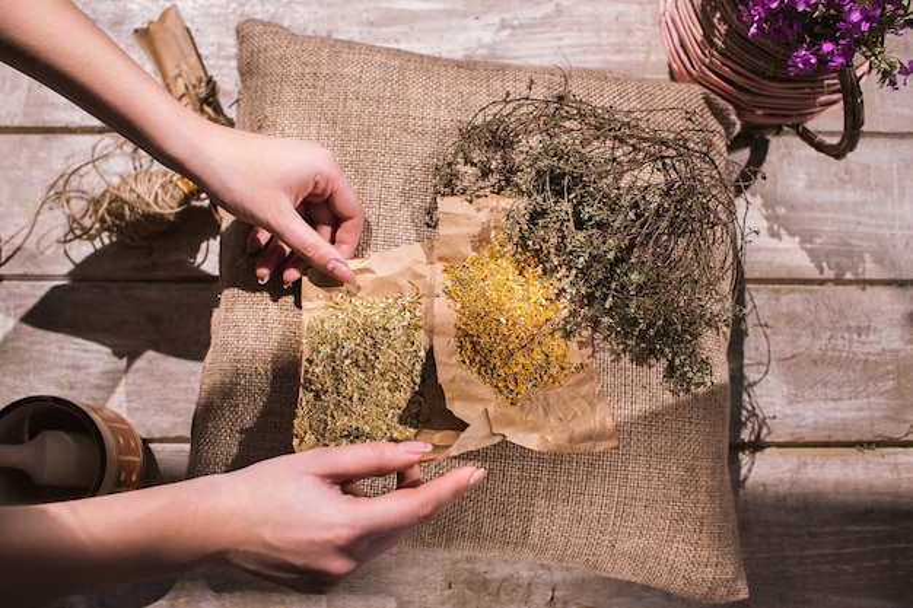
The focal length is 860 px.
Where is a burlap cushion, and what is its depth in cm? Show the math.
Location: (391, 178)
Opposite edges: (242, 25), (702, 598)
Apparent span = √((702 - 242)² + (598 - 25)²) = 735 px
True span ≈ 46.4 cm
Depth = focal length × true span / apparent span = 860 × 46.4 / 735 = 54.3 cm
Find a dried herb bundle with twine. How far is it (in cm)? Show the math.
Location: (611, 220)
Opposite edges: (492, 104), (719, 328)
Apparent span = √((719 - 492)² + (328 - 104)²) = 319 px
True span ≈ 19.5 cm
Depth = focal length × true span / apparent span = 860 × 19.5 / 319 = 52.6 cm
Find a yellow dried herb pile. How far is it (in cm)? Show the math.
Location: (508, 321)
Opposite edges: (476, 252), (535, 387)
Apparent span = √((535 - 476)² + (387 - 252)²) = 147 px
True span ≈ 8.5 cm
Depth = focal length × true span / apparent span = 860 × 8.5 / 147 = 49.7 cm
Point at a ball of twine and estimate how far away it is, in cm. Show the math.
Location: (121, 197)
Opposite edges: (50, 199), (197, 193)
Apparent span = √((197 - 50)² + (199 - 193)²) = 147 px
True span ≈ 11.2 cm
Depth = focal length × true span / apparent span = 860 × 11.2 / 147 = 65.5 cm
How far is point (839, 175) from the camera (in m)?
0.691
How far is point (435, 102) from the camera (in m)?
0.571
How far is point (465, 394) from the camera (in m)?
0.487
